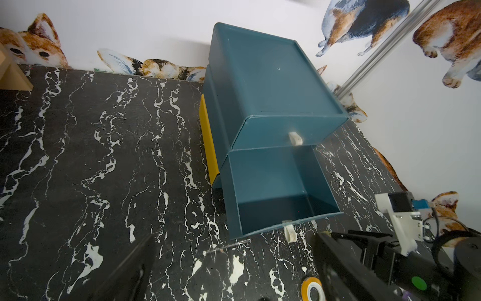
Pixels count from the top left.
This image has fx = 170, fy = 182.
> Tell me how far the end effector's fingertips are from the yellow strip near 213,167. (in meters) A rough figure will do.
0.26 m.
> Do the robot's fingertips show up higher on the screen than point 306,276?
Yes.
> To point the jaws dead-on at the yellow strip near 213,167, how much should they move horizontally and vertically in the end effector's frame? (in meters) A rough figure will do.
0.05 m to the left and 0.11 m down.
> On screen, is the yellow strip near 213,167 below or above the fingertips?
Above.
